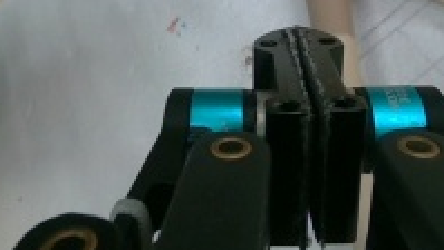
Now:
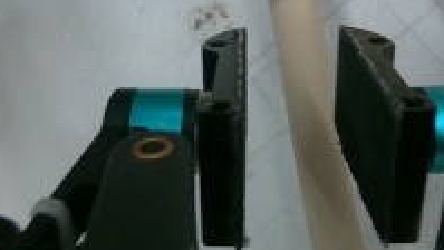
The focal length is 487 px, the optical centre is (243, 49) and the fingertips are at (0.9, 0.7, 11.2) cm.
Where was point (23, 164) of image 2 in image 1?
[89, 181]
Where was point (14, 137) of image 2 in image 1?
[80, 157]
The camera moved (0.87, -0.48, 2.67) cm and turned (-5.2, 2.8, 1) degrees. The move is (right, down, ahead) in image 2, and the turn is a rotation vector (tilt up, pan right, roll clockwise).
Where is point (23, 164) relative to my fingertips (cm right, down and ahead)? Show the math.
Same point in image 1: (89, 181)
Lens distortion: small
Corrected for the turn = (89, 181) rotated by (5.2, -2.8, -1) degrees = (68, 139)
Disparity in x = 68 - 23 = 45 px
Pixels from centre = 68 - 243 = -175 px
Depth = (focal length * move right - pixels from centre * move ahead) / disparity = (487 * 0.87 - (-175) * 2.67) / 45 = (423.69 - (-467.25)) / 45 = 890.94 / 45 = 19.8 cm
Right of the camera = (x - centre x) * depth / focal length = (23 - 243) * 19.8 / 487 = -8.9 cm
Down from the camera = (y - centre y) * depth / focal length = (164 - 49) * 19.8 / 487 = 4.7 cm
From the fingertips = (right, down, depth) - fingertips = (-8.9, 4.7, 19.8) - (0.9, 0.7, 11.2) = (-9.8, 4.0, 8.6) cm
Would the fingertips close on that exact spot? no
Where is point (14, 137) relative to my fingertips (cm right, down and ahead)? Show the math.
Same point in image 1: (80, 157)
Lens distortion: small
Corrected for the turn = (80, 157) rotated by (5.2, -2.8, -1) degrees = (58, 116)
Disparity in x = 58 - 14 = 44 px
Pixels from centre = 58 - 243 = -185 px
Depth = (focal length * move right - pixels from centre * move ahead) / disparity = (487 * 0.87 - (-185) * 2.67) / 44 = (423.69 - (-493.95)) / 44 = 917.64 / 44 = 20.9 cm
Right of the camera = (x - centre x) * depth / focal length = (14 - 243) * 20.9 / 487 = -9.8 cm
Down from the camera = (y - centre y) * depth / focal length = (137 - 49) * 20.9 / 487 = 3.8 cm
From the fingertips = (right, down, depth) - fingertips = (-9.8, 3.8, 20.9) - (0.9, 0.7, 11.2) = (-10.7, 3.1, 9.7) cm
Would the fingertips close on that exact spot? no
